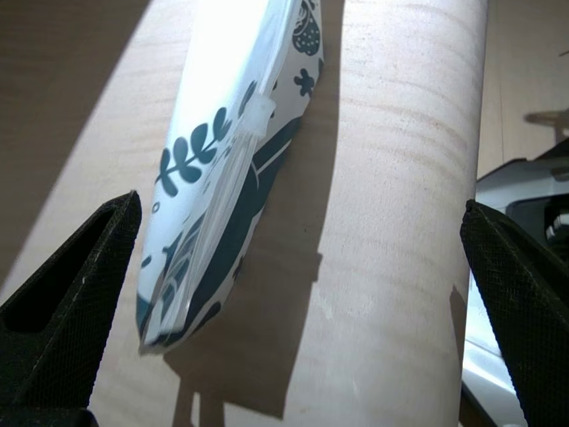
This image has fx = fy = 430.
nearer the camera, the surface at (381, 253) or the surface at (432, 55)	the surface at (381, 253)
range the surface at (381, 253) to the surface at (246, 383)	0.073m
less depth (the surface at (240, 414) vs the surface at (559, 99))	the surface at (240, 414)
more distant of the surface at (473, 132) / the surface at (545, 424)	the surface at (473, 132)
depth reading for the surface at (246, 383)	0.160m
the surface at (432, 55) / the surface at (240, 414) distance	0.186m
